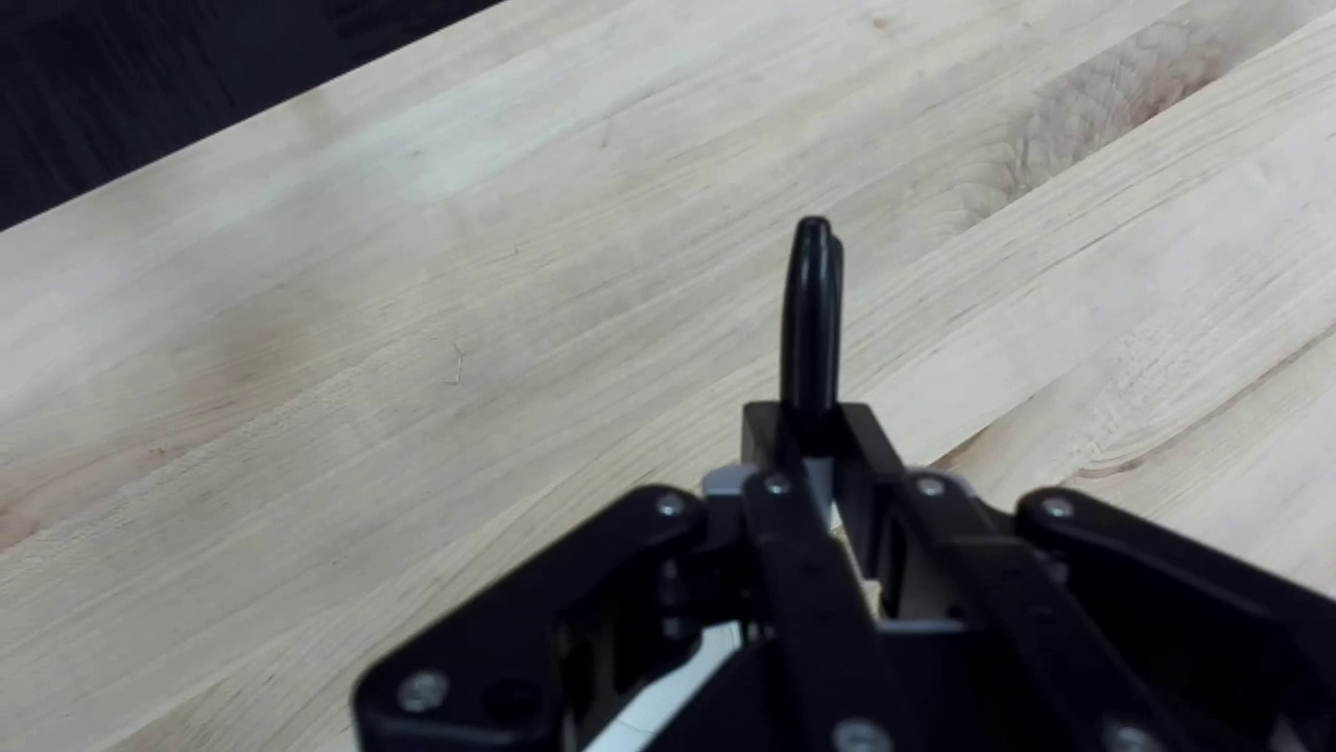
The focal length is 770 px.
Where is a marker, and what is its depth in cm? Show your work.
Location: (813, 313)
Edges: (806, 422), (817, 215)
Span in pixels = sqrt((817 - 806)**2 + (422 - 215)**2) = 207 px
True span ~ 4.3 cm
Depth = focal length * true span / span in pixels = 770 * 4.3 / 207 = 16.0 cm
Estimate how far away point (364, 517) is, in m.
0.311
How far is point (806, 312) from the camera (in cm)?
15.9
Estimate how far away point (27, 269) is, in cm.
29.7
